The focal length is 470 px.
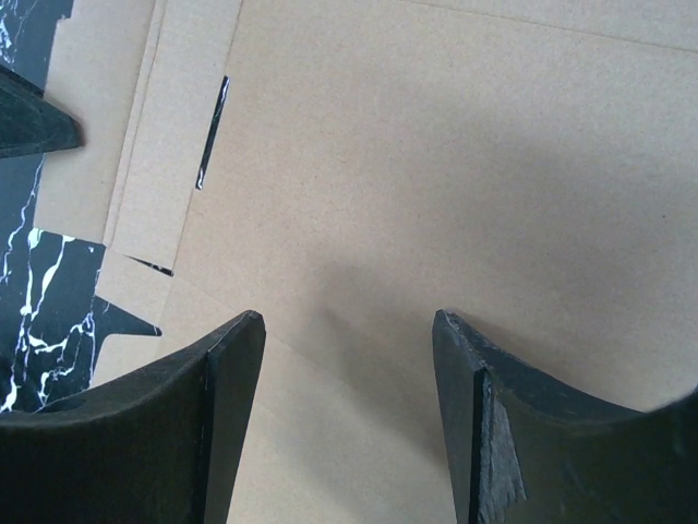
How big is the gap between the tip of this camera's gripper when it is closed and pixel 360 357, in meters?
0.027

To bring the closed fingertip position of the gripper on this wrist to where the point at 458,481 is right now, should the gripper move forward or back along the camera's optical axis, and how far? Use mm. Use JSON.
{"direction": "back", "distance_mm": 39}

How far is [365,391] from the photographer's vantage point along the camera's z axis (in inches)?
6.70

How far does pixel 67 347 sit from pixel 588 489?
0.949 feet

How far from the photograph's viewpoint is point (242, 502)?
0.204 metres

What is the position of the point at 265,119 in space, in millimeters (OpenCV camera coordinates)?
(-33, -57, 191)

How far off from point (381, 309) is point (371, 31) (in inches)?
3.82

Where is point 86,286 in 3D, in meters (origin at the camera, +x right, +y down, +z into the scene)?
(-0.141, 0.013, 0.260)

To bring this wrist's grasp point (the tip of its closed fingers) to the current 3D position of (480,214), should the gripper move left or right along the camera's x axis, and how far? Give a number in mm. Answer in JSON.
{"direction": "right", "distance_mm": 42}

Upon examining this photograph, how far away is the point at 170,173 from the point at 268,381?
106 mm

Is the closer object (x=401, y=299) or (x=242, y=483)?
(x=401, y=299)

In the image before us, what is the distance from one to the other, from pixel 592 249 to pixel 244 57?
0.500ft

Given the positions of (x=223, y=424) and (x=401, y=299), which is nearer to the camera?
(x=223, y=424)

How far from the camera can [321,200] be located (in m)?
0.178

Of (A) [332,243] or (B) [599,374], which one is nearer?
(B) [599,374]

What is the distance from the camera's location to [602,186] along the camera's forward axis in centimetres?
12.8

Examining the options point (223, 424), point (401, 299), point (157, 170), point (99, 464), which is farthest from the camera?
point (157, 170)

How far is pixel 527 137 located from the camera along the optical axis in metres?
0.139

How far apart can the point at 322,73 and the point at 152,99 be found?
0.098m

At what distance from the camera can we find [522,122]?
0.139 metres

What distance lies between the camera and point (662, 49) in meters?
0.120

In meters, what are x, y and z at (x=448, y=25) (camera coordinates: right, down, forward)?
(0.032, -0.076, 0.150)

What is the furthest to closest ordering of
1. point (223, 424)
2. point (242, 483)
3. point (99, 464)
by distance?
1. point (242, 483)
2. point (223, 424)
3. point (99, 464)

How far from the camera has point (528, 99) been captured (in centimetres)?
13.8

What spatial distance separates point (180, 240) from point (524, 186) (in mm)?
152

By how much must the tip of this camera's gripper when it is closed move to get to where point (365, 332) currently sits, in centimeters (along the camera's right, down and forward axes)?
(0.7, 0.6, 2.0)

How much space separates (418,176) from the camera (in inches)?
6.18
